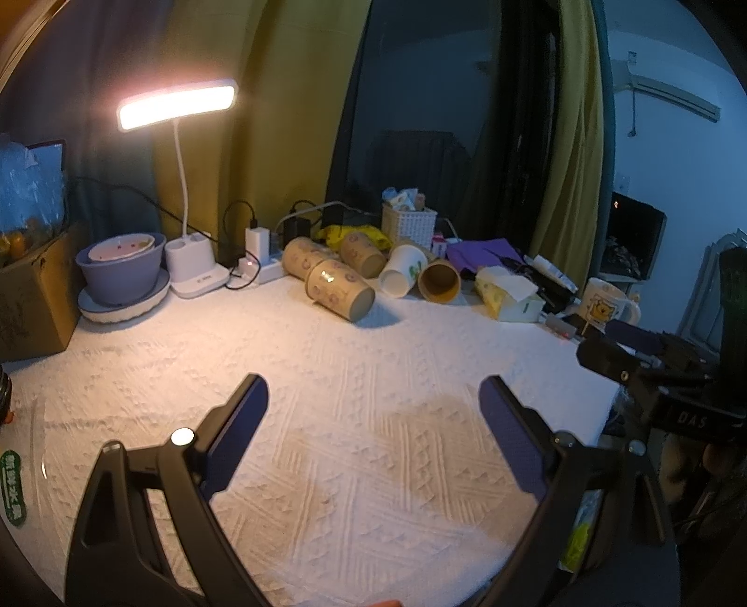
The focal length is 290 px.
Prompt: If something is placed just left of the desk lamp near (195, 272) in the picture, is it on the side of the desk lamp near (195, 272) that faces the white cup near (398, 277)?
Response: No

Prompt: As the camera sees it, on which side, right or left, is the white cup near (398, 277) free to be touched without a sideways swipe also catching the desk lamp near (195, 272)?
Response: Right

